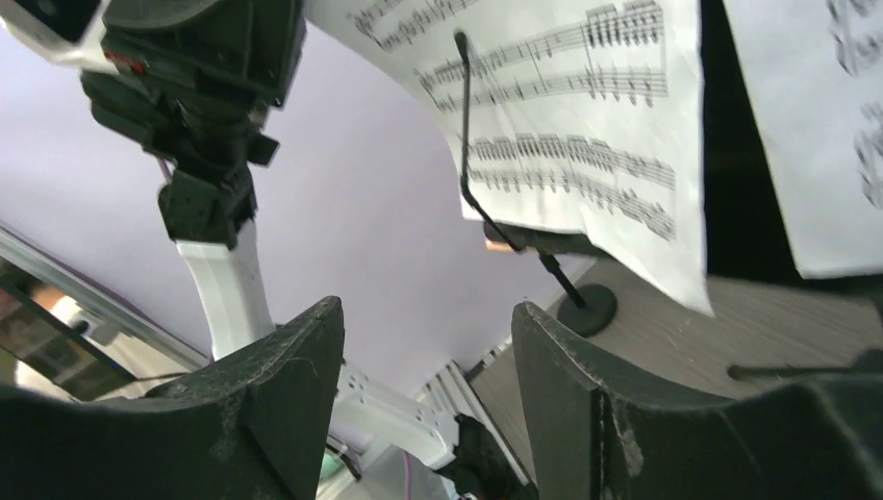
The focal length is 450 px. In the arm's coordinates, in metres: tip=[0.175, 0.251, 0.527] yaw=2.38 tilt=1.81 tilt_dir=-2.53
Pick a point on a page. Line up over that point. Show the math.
Page: at (586, 93)
Where the gripper would land: below the image
Error right in the image ≈ 0.085 m
Error up in the image ≈ 0.079 m
Image right, in the arm's axes = (cos(yaw), sin(yaw)) = (cos(2.38), sin(2.38)) = (-0.724, 0.690)
Image up, in the arm's axes = (-sin(yaw), cos(yaw)) = (-0.690, -0.724)
Move = error right · image right + error up · image up = 0.085 · (-0.724, 0.690) + 0.079 · (-0.690, -0.724) = (-0.116, 0.001) m
New position = tip + move = (0.175, 0.251) + (-0.116, 0.001) = (0.059, 0.252) m
Length of the move = √((-0.116)² + 0.001²) = 0.116 m
Lined up before moving (within 0.02 m)? 0.116 ≥ 0.02, so no
